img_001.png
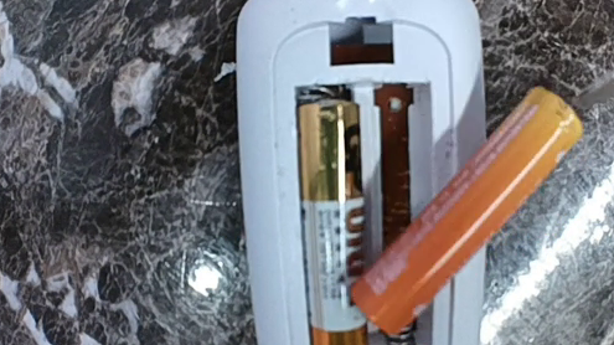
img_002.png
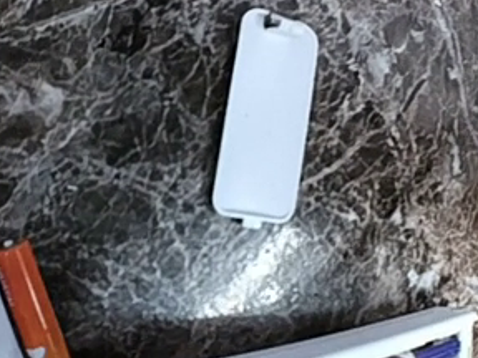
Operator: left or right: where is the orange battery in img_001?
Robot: right
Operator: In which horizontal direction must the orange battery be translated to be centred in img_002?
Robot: right
